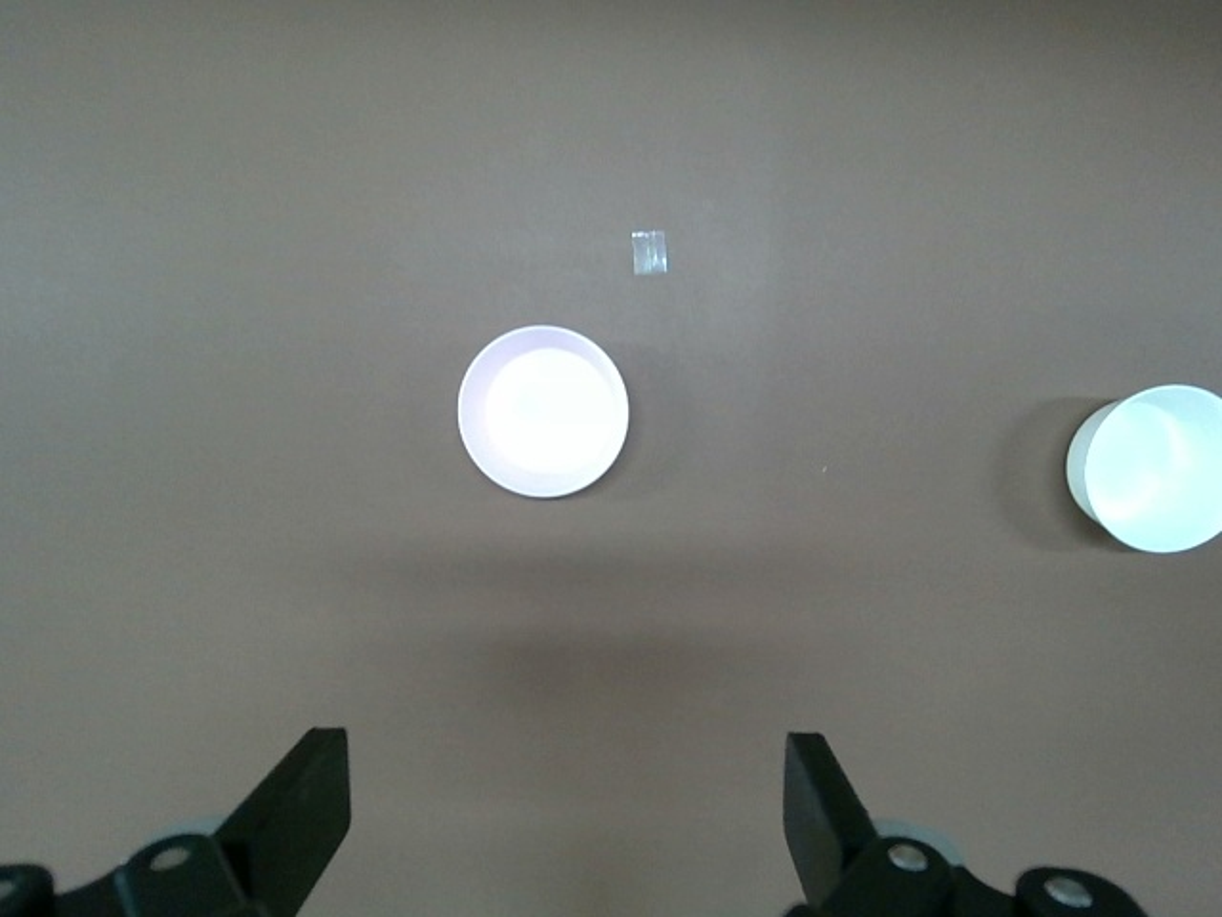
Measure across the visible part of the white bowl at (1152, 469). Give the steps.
True span ≈ 11.8 cm
Opposite edges: (1143, 390), (1143, 551)
Span in pixels = 551 - 390 = 161 px
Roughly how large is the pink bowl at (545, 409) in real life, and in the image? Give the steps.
True span ≈ 12.5 cm
Opposite edges: (461, 384), (626, 439)
Span in pixels = √((626 - 461)² + (439 - 384)²) = 174 px
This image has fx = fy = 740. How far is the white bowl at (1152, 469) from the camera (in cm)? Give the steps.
Distance from the camera = focal length · true span / span in pixels = 740 · 11.8 / 161 = 54.2 cm
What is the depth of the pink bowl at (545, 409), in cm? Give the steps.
Distance from the camera = focal length · true span / span in pixels = 740 · 12.5 / 174 = 53.2 cm
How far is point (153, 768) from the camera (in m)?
0.59
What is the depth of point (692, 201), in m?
0.54
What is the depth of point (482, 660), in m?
0.58
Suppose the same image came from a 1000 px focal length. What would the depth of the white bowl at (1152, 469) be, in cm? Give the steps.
Distance from the camera = focal length · true span / span in pixels = 1000 · 11.8 / 161 = 73.3 cm
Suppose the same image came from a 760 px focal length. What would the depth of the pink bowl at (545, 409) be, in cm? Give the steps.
Distance from the camera = focal length · true span / span in pixels = 760 · 12.5 / 174 = 54.6 cm
